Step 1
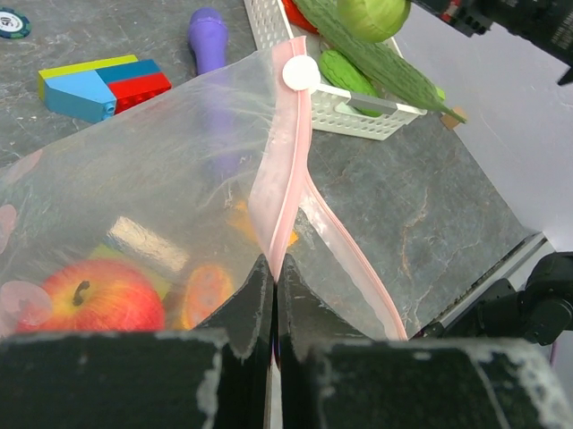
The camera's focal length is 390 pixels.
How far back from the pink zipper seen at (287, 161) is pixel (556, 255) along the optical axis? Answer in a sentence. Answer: The front-to-back separation from the pink zipper seen at (287, 161) back to pixel (556, 255) is 29.4 cm.
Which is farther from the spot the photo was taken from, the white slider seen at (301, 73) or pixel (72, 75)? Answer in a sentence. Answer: Between the white slider seen at (301, 73) and pixel (72, 75), the one lying at greater depth is pixel (72, 75).
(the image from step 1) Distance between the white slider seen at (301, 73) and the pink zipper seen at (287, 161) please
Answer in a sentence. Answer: Measured point to point, the white slider seen at (301, 73) and the pink zipper seen at (287, 161) are 4.3 cm apart.
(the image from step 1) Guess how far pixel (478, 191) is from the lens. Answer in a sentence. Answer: Pixel (478, 191) has a depth from the camera of 67.4 cm.
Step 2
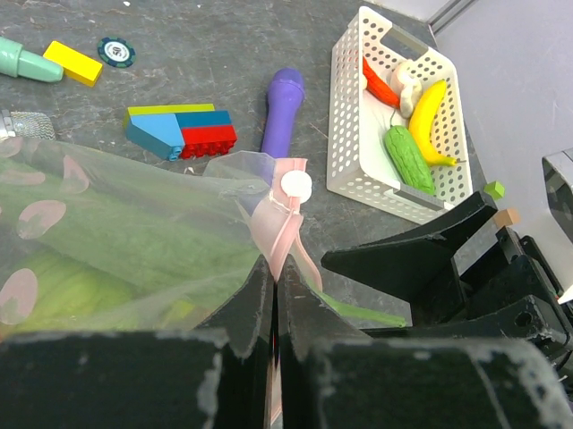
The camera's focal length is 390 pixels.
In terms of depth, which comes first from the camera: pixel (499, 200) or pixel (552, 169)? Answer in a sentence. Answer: Weighing pixel (499, 200) against pixel (552, 169) for camera distance, the nearer is pixel (552, 169).
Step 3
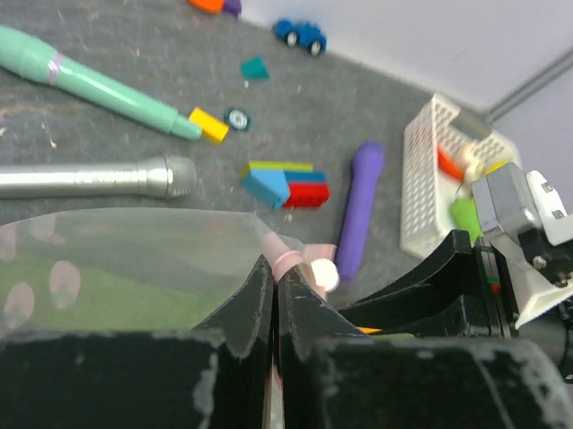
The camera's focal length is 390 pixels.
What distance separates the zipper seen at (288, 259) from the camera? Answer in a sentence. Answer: In this image, the depth of the zipper seen at (288, 259) is roughly 13.4 cm.
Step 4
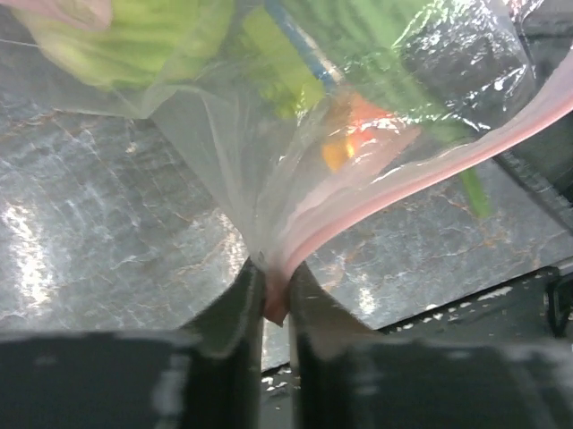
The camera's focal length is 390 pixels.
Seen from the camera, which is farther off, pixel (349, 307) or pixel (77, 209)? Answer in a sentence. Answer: Of the two, pixel (349, 307) and pixel (77, 209), the farther is pixel (349, 307).
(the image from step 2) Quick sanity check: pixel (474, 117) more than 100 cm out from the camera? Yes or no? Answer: No.
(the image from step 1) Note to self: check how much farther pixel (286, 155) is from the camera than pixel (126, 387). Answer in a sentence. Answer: Along the viewing axis, pixel (286, 155) lies beyond pixel (126, 387) by 12.0 cm.
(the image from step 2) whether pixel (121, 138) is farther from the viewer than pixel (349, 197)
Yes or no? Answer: No.
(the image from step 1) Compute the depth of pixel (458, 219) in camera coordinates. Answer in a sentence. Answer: The distance from the camera to pixel (458, 219) is 60.4 cm.
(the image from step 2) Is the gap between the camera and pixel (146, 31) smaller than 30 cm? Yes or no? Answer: No.
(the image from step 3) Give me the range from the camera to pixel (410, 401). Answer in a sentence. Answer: Along the camera's viewing axis, pixel (410, 401) is 3.0 cm out.
